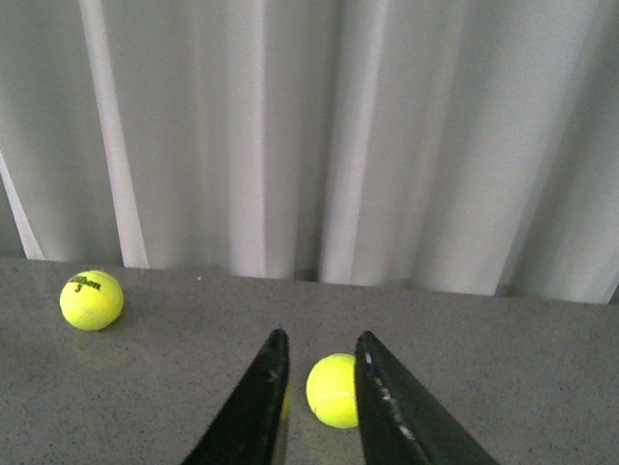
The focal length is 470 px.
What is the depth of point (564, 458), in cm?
43.0
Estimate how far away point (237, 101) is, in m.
0.529
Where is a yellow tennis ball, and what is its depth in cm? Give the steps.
Pixel: (332, 390)
Opposite edges: (329, 356), (333, 426)
Apparent size = sqrt((333 - 329)^2 + (426 - 356)^2) = 70 px
Real size: about 6.4 cm
Depth = focal length * real size / apparent size = 470 * 6.4 / 70 = 43.0 cm
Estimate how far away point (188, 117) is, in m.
0.562
